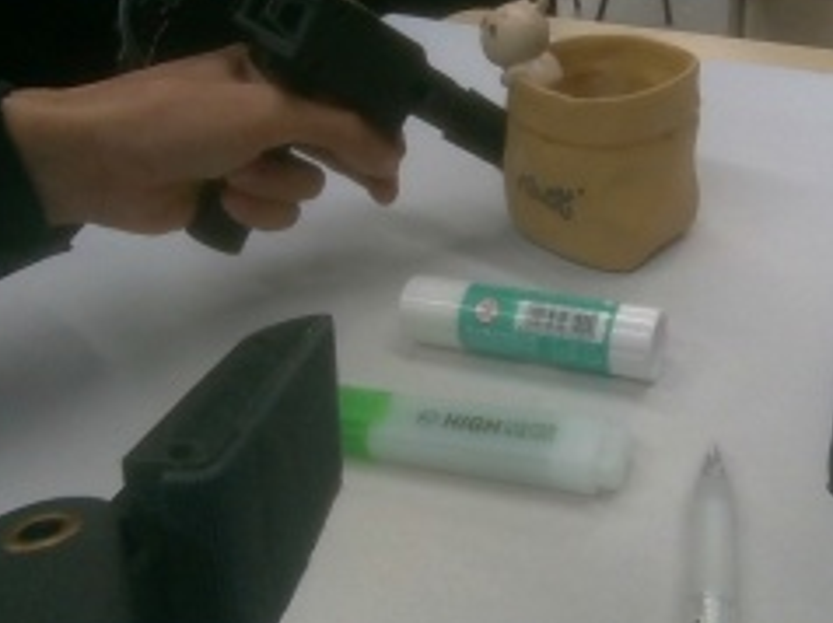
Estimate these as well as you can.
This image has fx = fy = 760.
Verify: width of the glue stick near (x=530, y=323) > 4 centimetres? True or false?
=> false
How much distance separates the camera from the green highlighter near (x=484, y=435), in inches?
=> The green highlighter near (x=484, y=435) sits about 9.2 inches away.
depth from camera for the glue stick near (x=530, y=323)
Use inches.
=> Estimated at 10.5 inches.
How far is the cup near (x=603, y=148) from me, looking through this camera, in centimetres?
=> Roughly 28.7 centimetres from the viewpoint.
